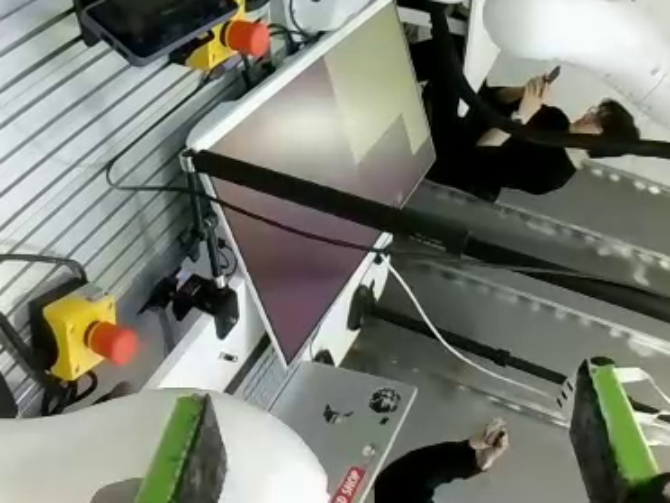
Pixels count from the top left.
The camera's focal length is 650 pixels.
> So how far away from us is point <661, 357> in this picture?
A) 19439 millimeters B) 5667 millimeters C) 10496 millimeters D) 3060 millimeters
D
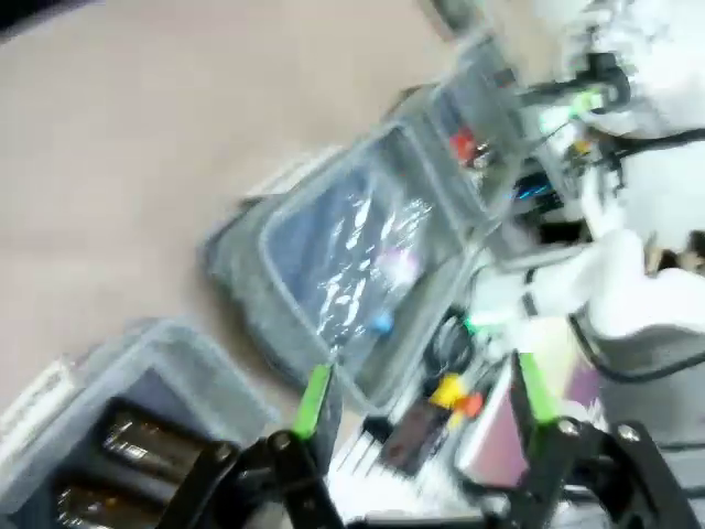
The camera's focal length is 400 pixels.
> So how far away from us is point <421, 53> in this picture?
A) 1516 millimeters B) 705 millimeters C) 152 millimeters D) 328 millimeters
B
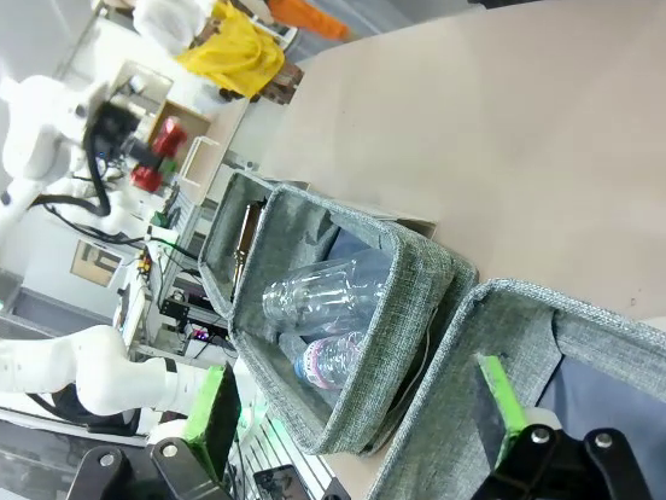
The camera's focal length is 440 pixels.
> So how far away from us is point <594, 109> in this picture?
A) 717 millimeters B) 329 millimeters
B
